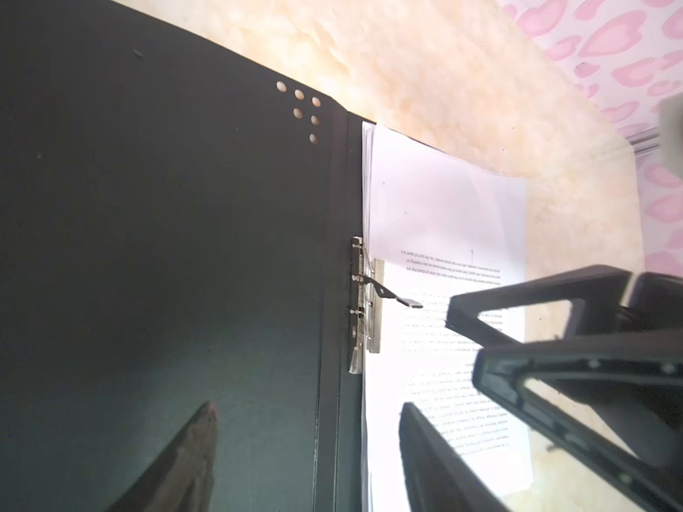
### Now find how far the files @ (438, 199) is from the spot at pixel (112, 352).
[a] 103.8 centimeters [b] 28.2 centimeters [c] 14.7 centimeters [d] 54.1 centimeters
b

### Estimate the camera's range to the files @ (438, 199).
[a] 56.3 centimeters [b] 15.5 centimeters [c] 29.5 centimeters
c

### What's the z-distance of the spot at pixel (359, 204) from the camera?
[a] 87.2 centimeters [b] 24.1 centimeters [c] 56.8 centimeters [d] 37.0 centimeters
b

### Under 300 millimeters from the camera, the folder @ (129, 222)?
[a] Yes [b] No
a

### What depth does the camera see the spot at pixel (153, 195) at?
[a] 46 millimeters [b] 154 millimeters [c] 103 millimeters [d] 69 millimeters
b

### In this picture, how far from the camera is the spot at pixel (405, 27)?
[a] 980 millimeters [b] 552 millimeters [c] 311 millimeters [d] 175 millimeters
c

